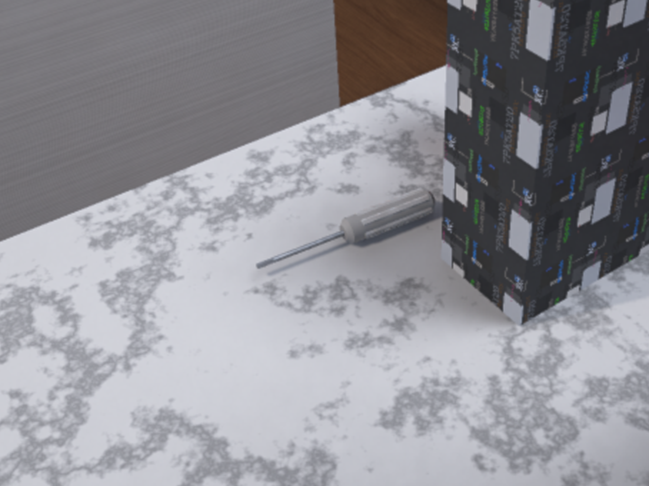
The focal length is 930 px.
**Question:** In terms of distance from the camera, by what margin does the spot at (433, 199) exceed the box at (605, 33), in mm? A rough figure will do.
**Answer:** The spot at (433, 199) is 154 mm farther back.

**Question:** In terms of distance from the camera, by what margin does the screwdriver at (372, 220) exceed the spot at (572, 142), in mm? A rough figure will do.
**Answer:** The screwdriver at (372, 220) is 110 mm farther back.

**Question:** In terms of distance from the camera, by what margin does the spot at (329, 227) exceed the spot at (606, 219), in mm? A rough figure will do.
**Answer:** The spot at (329, 227) is 76 mm farther back.

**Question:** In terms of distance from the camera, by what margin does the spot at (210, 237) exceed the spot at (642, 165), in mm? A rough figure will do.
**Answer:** The spot at (210, 237) is 85 mm farther back.

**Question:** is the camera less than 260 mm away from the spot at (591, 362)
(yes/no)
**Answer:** no

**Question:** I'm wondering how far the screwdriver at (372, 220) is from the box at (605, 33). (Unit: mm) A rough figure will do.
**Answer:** roughly 182 mm

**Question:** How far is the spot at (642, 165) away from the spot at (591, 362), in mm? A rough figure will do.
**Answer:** It comes to 100 mm.

